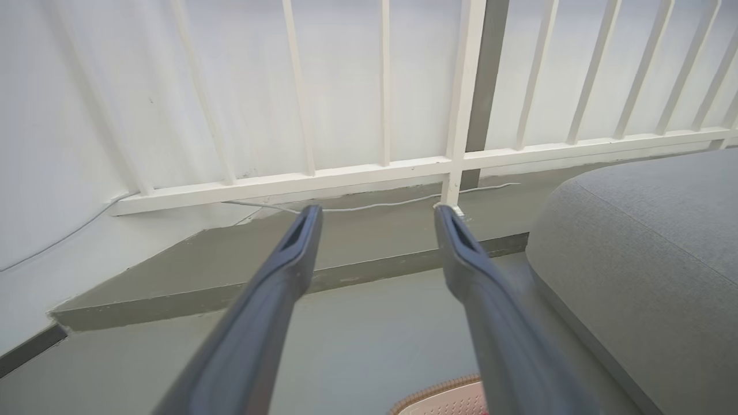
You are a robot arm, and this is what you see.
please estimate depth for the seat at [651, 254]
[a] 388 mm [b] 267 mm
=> a
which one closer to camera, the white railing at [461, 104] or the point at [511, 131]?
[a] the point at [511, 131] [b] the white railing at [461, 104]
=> b
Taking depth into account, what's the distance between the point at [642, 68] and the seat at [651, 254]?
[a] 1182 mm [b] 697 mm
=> b
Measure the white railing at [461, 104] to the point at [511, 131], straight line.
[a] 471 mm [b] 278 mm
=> a
